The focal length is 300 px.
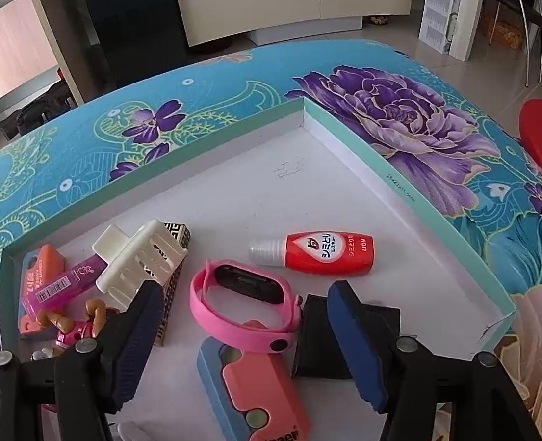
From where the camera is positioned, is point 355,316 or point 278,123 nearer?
point 355,316

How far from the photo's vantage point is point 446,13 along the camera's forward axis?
1.069 meters

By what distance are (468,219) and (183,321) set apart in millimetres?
215

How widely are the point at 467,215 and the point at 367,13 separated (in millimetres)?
1554

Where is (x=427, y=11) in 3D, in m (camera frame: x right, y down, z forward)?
(0.879, -1.100, 1.167)

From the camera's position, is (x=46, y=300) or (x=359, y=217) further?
(x=359, y=217)

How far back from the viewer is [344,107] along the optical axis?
0.271 m

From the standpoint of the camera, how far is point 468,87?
109.4 centimetres

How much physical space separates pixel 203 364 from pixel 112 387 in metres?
0.087

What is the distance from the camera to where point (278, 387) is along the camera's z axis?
0.129 meters

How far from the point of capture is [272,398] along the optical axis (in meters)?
0.126

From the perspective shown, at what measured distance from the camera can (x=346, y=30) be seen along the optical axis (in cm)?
134.5

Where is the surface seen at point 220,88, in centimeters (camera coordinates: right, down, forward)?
(-5.2, -14.2, 29.7)

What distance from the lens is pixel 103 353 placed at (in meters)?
0.068

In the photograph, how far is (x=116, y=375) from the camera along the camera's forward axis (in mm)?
63

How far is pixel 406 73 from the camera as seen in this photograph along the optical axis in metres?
0.313

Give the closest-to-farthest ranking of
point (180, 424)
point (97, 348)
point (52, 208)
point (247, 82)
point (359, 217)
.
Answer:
point (97, 348) → point (180, 424) → point (359, 217) → point (52, 208) → point (247, 82)

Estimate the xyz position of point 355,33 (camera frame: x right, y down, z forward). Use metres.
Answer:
(0.478, -0.991, 1.349)

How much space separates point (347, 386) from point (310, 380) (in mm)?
21

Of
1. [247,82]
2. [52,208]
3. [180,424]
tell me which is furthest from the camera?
[247,82]

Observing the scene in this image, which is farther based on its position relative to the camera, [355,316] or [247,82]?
[247,82]

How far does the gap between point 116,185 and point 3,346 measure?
0.150 meters

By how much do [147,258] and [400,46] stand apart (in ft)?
5.376
